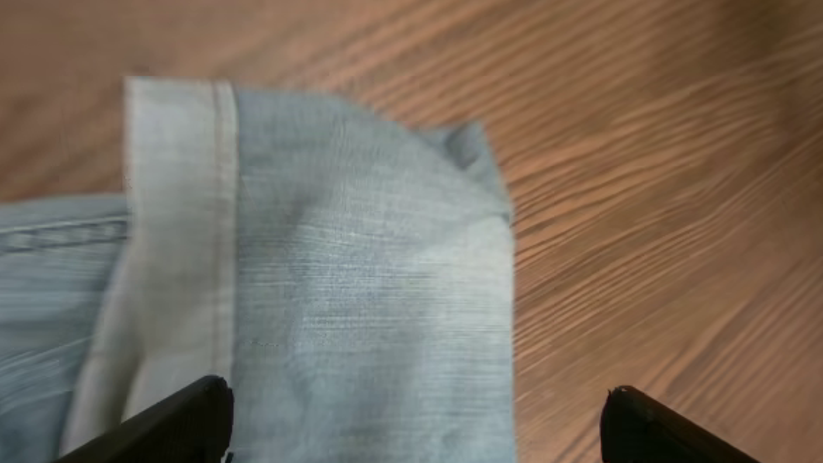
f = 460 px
Counting only the direction the gripper points, the paler hem at x=182, y=213 is ahead of the jaw tips by 80 mm.
Measured left/right from the fingertips, the paler hem at x=182, y=213 sits 85 mm to the left.
From the fingertips, the distance to the folded denim at x=365, y=296 comes to 109 mm.
